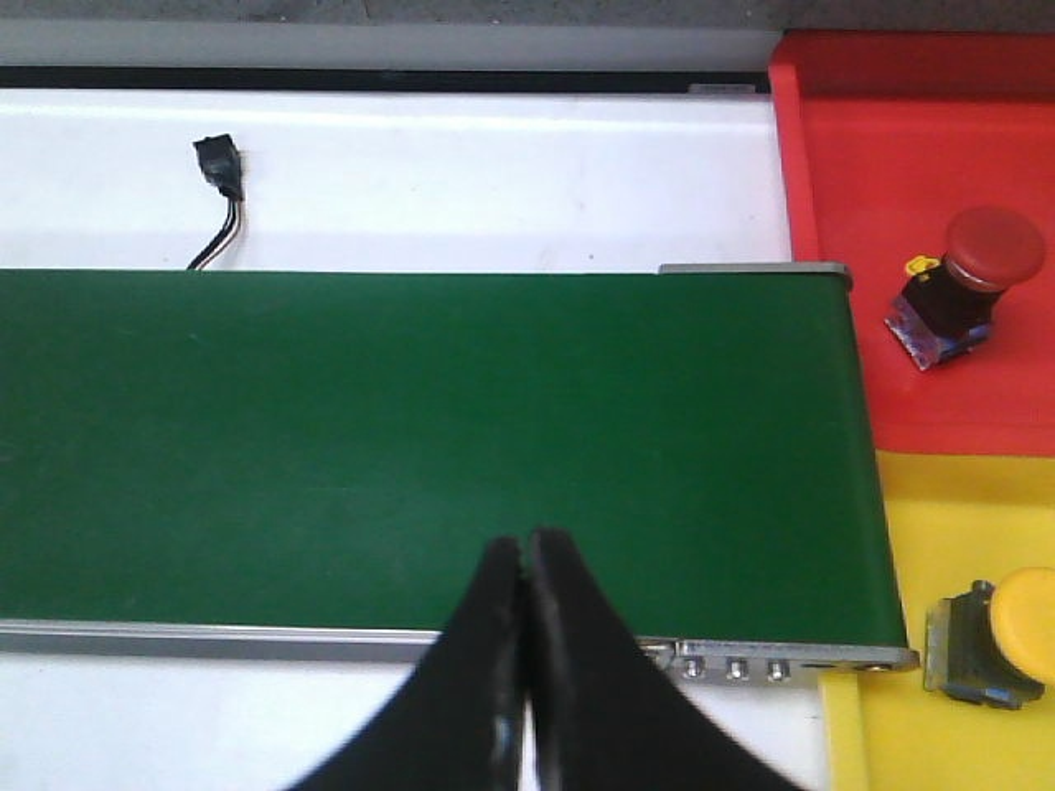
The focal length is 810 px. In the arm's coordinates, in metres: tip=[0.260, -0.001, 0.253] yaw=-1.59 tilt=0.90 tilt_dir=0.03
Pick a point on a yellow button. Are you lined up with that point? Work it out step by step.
Yellow button: at (1024, 600)
Where the gripper would land if lowered vertically: (575, 744)
Offset right in the picture: about 0.148 m
Offset up in the picture: about 0.040 m
Picture right, in the arm's axes = (cos(yaw), sin(yaw)) = (cos(-1.59), sin(-1.59)) = (-0.019, -1.000)
Picture up, in the arm's axes = (-sin(yaw), cos(yaw)) = (1.000, -0.019)
Move = offset right * picture right + offset up * picture up = 0.148 * (-0.019, -1.000) + 0.040 * (1.000, -0.019) = (0.037, -0.149) m
New position = tip + move = (0.260, -0.001) + (0.037, -0.149) = (0.297, -0.150) m
Length of the move = sqrt(0.037^2 + (-0.149)^2) = 0.154 m
Lined up (within 0.02 m)? 0.154 >= 0.02, so no
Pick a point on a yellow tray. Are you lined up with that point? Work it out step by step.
Yellow tray: at (973, 518)
Where the gripper would land if lowered vertically: (575, 744)
Offset right in the picture: about 0.174 m
Offset up in the picture: about 0.094 m
Picture right, in the arm's axes = (cos(yaw), sin(yaw)) = (cos(-1.59), sin(-1.59)) = (-0.019, -1.000)
Picture up, in the arm's axes = (-sin(yaw), cos(yaw)) = (1.000, -0.019)
Move = offset right * picture right + offset up * picture up = 0.174 * (-0.019, -1.000) + 0.094 * (1.000, -0.019) = (0.091, -0.176) m
New position = tip + move = (0.260, -0.001) + (0.091, -0.176) = (0.351, -0.177) m
Length of the move = sqrt(0.091^2 + (-0.176)^2) = 0.198 m
Lined up (within 0.02 m)? 0.198 >= 0.02, so no
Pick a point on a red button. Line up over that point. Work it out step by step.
Red button: at (991, 239)
Where the gripper would land if lowered vertically: (575, 744)
Offset right in the picture: about 0.177 m
Offset up in the picture: about 0.182 m
Picture right, in the arm's axes = (cos(yaw), sin(yaw)) = (cos(-1.59), sin(-1.59)) = (-0.019, -1.000)
Picture up, in the arm's axes = (-sin(yaw), cos(yaw)) = (1.000, -0.019)
Move = offset right * picture right + offset up * picture up = 0.177 * (-0.019, -1.000) + 0.182 * (1.000, -0.019) = (0.179, -0.180) m
New position = tip + move = (0.260, -0.001) + (0.179, -0.180) = (0.439, -0.181) m
Length of the move = sqrt(0.179^2 + (-0.180)^2) = 0.254 m
Lined up to begin with (within 0.02 m)? 0.254 >= 0.02, so no
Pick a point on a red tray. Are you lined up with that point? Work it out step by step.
Red tray: at (907, 127)
Where the gripper would land if lowered vertically: (575, 744)
Offset right in the picture: about 0.198 m
Offset up in the picture: about 0.319 m
Picture right, in the arm's axes = (cos(yaw), sin(yaw)) = (cos(-1.59), sin(-1.59)) = (-0.019, -1.000)
Picture up, in the arm's axes = (-sin(yaw), cos(yaw)) = (1.000, -0.019)
Move = offset right * picture right + offset up * picture up = 0.198 * (-0.019, -1.000) + 0.319 * (1.000, -0.019) = (0.315, -0.204) m
New position = tip + move = (0.260, -0.001) + (0.315, -0.204) = (0.575, -0.205) m
Length of the move = sqrt(0.315^2 + (-0.204)^2) = 0.375 m
Lined up (within 0.02 m)? 0.375 >= 0.02, so no
